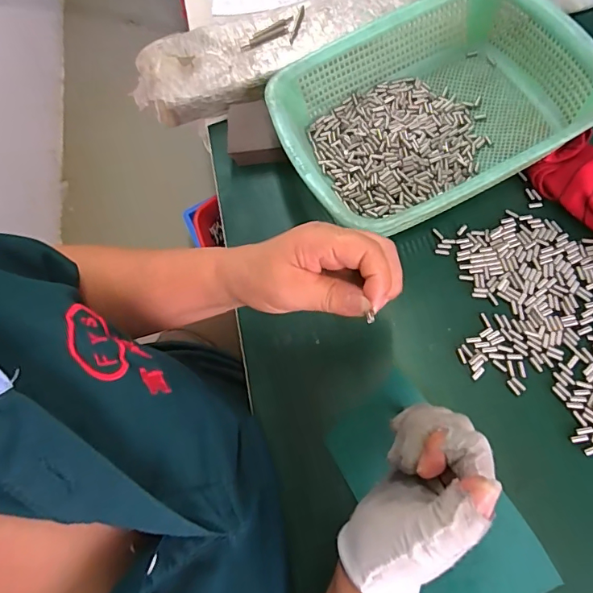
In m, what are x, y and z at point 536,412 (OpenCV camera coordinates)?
(0.200, 0.095, 0.367)

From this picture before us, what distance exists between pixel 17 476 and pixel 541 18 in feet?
1.789

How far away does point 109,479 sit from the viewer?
20.2 cm

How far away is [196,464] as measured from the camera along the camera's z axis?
0.257 m

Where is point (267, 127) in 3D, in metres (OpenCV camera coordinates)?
(-0.031, -0.186, 0.478)

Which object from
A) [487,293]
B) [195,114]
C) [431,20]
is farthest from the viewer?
[195,114]

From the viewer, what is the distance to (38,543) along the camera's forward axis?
192mm

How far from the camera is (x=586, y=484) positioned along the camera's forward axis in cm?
34.2

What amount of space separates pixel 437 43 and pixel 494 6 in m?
0.067

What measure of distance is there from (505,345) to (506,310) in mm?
32

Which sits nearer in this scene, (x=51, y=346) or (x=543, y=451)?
(x=51, y=346)

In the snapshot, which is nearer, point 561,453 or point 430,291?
point 561,453

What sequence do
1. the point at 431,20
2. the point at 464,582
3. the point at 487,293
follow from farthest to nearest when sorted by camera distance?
the point at 431,20, the point at 487,293, the point at 464,582

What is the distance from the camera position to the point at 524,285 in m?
0.400

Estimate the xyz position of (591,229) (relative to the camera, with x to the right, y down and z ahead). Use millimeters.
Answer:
(282, -65, 399)

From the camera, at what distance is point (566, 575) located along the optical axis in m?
0.330

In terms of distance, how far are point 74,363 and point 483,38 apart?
0.510 metres

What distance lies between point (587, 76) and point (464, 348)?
0.928 feet

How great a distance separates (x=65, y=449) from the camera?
19.6 cm

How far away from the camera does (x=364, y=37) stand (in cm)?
44.2

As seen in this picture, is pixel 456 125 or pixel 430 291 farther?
pixel 456 125

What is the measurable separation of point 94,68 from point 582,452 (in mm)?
1962

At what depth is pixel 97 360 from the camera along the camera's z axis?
9.68 inches
